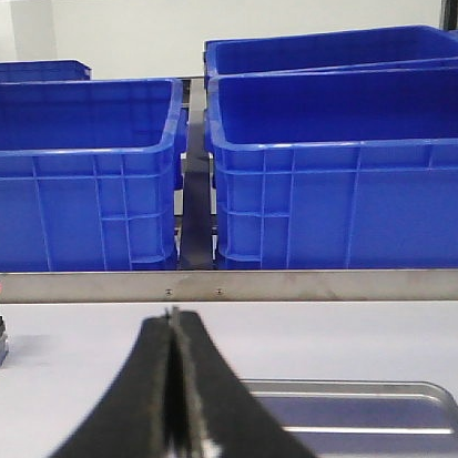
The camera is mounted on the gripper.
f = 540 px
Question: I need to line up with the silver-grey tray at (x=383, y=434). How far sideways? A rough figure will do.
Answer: That's 15 centimeters to the right.

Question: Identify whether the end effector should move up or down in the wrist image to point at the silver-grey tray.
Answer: Direction: down.

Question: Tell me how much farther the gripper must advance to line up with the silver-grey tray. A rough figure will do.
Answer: 22 centimeters forward.

